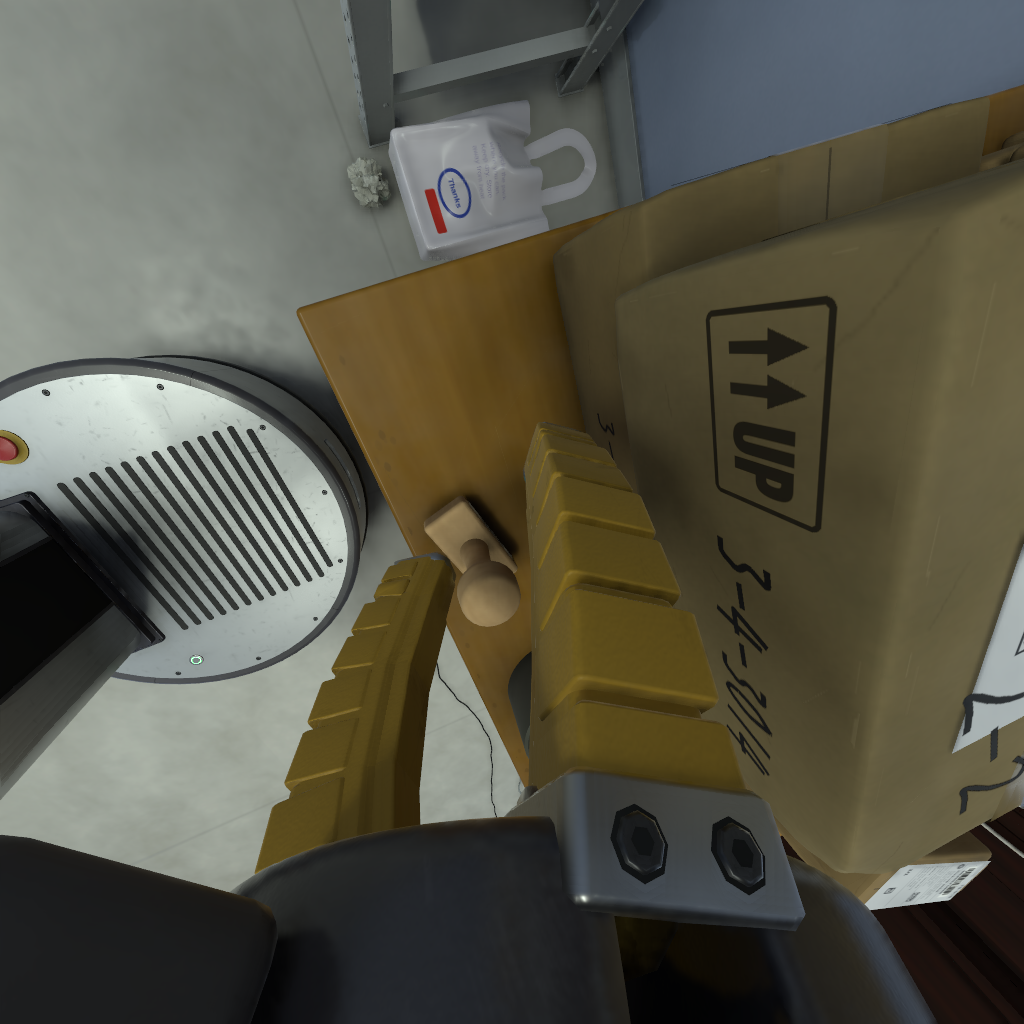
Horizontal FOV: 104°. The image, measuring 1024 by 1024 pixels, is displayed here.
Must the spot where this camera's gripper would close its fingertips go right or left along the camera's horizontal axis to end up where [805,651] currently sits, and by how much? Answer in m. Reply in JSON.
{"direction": "right", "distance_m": 0.074}

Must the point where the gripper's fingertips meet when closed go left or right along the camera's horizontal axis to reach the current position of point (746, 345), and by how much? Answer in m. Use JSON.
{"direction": "right", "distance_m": 0.048}

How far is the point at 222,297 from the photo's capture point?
0.73 meters

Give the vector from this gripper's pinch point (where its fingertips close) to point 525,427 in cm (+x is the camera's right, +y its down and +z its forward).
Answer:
(0.5, -6.6, 9.8)

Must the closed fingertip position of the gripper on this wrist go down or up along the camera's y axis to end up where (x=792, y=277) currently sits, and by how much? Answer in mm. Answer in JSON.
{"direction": "up", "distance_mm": 58}

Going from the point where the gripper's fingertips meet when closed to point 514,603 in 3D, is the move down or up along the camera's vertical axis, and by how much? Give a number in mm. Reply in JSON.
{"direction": "down", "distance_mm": 29}

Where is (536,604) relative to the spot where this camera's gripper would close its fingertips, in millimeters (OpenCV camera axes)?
(1, 1, -72)

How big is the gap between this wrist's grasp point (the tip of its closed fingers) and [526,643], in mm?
183

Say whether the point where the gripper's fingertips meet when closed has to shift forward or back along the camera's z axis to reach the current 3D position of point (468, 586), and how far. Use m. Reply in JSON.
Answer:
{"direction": "forward", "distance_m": 0.048}

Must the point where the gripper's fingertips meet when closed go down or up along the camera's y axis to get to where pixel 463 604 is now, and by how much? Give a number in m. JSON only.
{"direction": "down", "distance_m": 0.029}

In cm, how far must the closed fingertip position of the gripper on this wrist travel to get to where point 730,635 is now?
7.8

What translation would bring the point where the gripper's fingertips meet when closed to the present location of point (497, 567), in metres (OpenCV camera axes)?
(-0.011, 0.012, 0.055)

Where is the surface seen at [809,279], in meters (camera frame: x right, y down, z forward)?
(0.053, -0.041, 0.070)

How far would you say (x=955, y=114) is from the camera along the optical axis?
0.14 meters

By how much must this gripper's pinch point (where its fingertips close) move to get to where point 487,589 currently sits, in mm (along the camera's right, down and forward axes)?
(-15, 21, 46)

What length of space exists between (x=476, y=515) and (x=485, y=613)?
6.8cm

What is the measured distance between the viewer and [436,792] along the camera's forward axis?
1364 mm

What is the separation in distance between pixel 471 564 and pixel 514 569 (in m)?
0.05

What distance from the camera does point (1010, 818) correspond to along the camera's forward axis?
53.0cm
